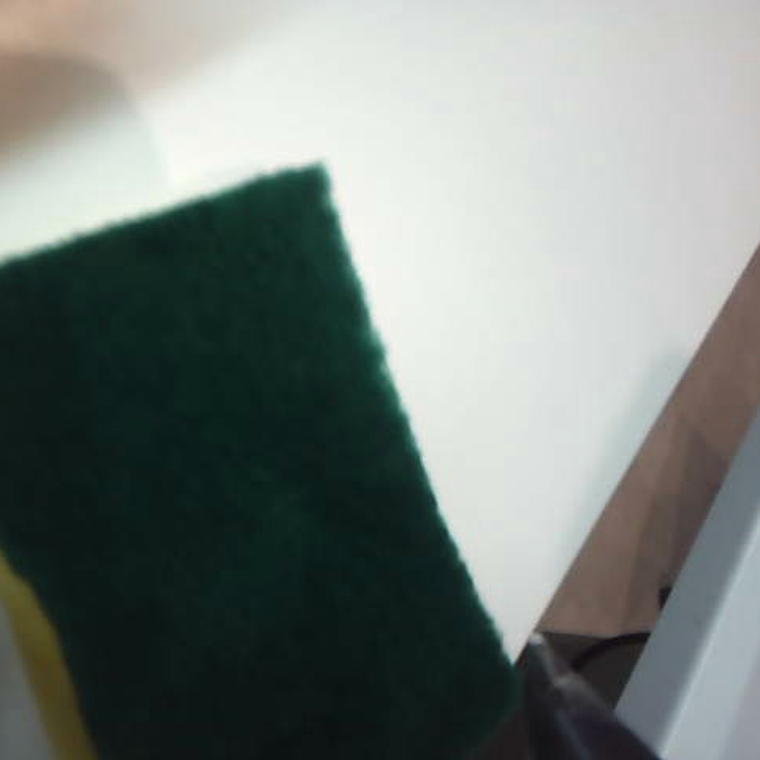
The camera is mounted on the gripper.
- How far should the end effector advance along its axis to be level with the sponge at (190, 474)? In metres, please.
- approx. 0.035 metres
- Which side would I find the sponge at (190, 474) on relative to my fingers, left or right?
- left
